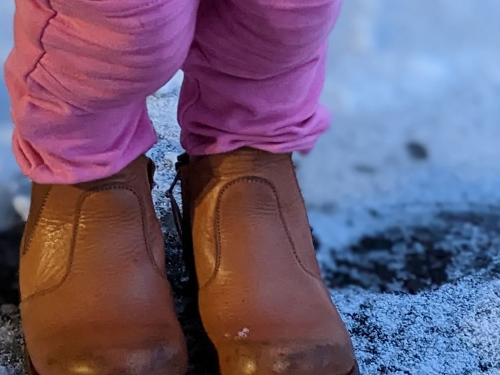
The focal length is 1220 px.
the spot at pixel <412, 266> minus the pair of boots near <133, 298> depth ... 0.154 m
distance camera to the brown leather boot near <262, 280> ... 0.545 m
larger camera distance the scuffed toe cap near <108, 366> or the spot at pixel <7, 202> ... The spot at pixel <7, 202>
distance camera to the spot at pixel <454, 300> ... 0.609 m
the spot at pixel <269, 190> distance to camera ... 0.563 m
